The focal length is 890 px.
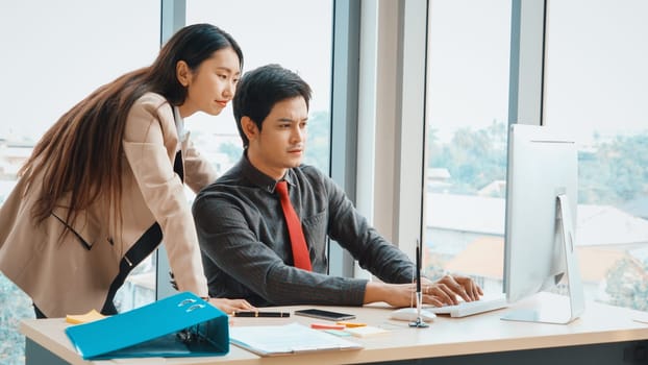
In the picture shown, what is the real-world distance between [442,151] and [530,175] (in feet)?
5.65

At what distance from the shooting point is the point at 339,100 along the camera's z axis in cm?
398

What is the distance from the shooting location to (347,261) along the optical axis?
3.96m

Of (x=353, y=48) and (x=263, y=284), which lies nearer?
(x=263, y=284)

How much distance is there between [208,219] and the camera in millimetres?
2451

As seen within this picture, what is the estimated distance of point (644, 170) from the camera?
2.88 m

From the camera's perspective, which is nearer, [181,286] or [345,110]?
[181,286]

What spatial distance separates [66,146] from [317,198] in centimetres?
76

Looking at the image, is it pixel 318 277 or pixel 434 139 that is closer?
pixel 318 277

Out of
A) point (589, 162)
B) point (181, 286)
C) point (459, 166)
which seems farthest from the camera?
point (459, 166)

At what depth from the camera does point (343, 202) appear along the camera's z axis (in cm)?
279

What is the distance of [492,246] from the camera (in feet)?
11.7

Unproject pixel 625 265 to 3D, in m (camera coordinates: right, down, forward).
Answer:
(1.01, 0.28, 2.98)

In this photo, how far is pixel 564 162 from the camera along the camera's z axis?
7.38 ft

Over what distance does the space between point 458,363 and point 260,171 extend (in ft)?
2.95

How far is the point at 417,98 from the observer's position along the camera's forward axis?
3.87 metres

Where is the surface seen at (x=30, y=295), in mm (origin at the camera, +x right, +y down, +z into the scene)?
(-791, 305, 2393)

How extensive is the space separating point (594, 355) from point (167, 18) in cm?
201

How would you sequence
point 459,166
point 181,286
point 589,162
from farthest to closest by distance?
1. point 459,166
2. point 589,162
3. point 181,286

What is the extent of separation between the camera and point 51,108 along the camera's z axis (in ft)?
10.2

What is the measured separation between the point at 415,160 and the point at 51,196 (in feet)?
6.18

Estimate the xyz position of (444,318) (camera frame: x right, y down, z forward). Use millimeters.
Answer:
(295, 333, 2174)

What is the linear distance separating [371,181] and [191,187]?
1.24m
